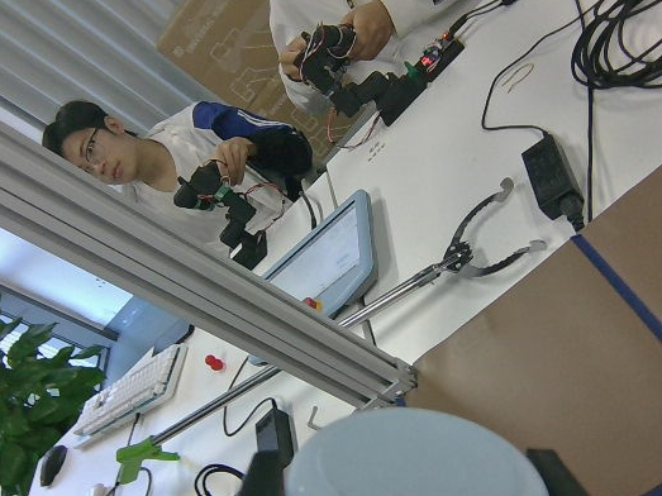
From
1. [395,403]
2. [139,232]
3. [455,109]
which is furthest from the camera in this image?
[455,109]

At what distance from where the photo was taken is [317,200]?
119.6cm

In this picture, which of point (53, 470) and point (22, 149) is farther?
point (53, 470)

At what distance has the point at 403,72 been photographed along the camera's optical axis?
118.1 centimetres

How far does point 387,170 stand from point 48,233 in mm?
684

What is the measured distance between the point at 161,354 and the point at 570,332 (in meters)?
1.012

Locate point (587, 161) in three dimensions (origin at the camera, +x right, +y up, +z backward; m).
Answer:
(0.306, 0.104, -0.692)

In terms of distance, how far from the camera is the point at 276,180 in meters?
1.365

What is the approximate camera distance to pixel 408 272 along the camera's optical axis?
2.772ft

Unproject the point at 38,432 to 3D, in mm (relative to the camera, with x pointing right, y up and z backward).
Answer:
(-1333, -842, -2722)

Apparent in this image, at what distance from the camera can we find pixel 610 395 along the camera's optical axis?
44.7cm

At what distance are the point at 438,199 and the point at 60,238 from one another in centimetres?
56.9

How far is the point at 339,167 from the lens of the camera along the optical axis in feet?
3.924

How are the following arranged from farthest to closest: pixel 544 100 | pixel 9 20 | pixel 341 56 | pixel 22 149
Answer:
pixel 9 20
pixel 341 56
pixel 544 100
pixel 22 149

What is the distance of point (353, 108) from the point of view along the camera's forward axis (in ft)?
3.714

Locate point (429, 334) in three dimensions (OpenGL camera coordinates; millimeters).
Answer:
(126, -111, -746)

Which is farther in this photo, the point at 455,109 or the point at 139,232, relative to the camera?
the point at 455,109

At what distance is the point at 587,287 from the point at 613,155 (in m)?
0.236

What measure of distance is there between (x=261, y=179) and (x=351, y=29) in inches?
15.36

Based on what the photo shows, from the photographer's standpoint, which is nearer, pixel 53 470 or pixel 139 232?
pixel 139 232

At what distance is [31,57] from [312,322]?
3135 mm

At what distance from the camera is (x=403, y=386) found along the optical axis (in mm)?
597

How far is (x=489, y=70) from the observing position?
0.959 m
